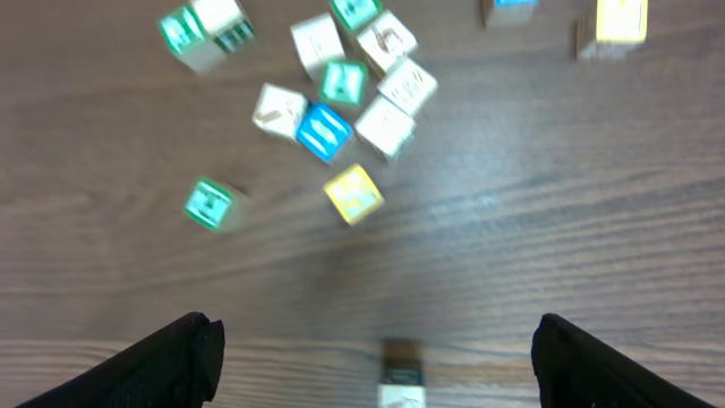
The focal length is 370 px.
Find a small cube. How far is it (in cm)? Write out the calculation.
Location: (386, 126)
Edges: (366, 111), (405, 143)
Size in the image = sqrt((405 - 366)^2 + (143 - 111)^2) = 50 px
True size: about 3.5 cm
Distance from the camera = focal length * true size / size in the image = 370 * 3.5 / 50 = 25.9 cm
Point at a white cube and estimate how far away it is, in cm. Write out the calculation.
Location: (315, 35)
Edges: (298, 54), (340, 40)
Size in the image = sqrt((340 - 298)^2 + (54 - 40)^2) = 44 px
True size: about 3.1 cm
Distance from the camera = focal length * true size / size in the image = 370 * 3.1 / 44 = 26.1 cm
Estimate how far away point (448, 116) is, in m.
0.277
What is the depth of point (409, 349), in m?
0.272
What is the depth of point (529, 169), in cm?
26.8
